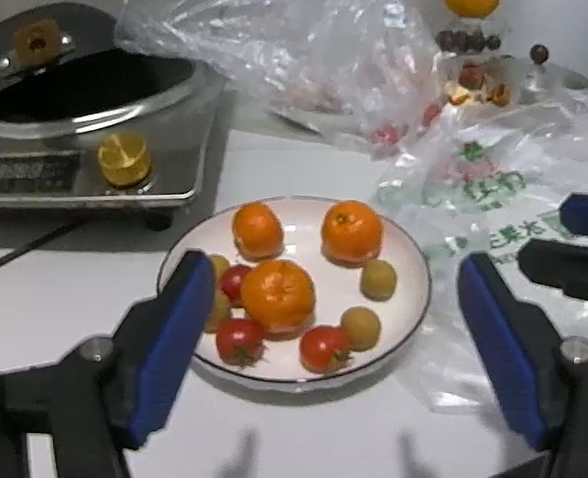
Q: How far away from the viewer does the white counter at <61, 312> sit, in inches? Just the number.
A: 11.9
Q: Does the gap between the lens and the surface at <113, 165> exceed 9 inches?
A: Yes.
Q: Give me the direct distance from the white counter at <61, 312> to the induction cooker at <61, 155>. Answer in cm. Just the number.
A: 13.0
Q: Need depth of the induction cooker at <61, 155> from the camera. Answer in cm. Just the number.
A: 33.8
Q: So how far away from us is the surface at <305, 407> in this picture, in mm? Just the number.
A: 245
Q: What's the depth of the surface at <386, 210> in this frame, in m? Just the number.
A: 0.380
